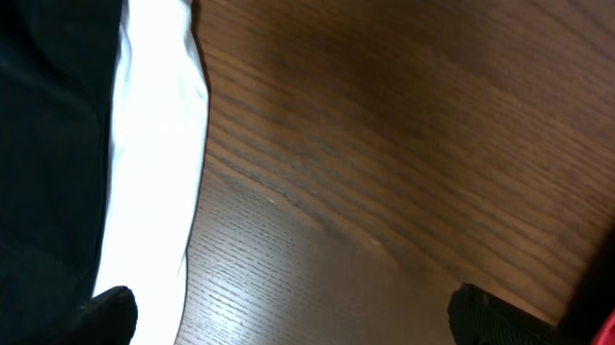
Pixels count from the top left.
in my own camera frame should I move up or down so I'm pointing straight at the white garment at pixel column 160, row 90 Up.
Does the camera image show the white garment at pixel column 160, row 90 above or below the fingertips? Above.
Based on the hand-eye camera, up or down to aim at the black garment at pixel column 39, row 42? Up.
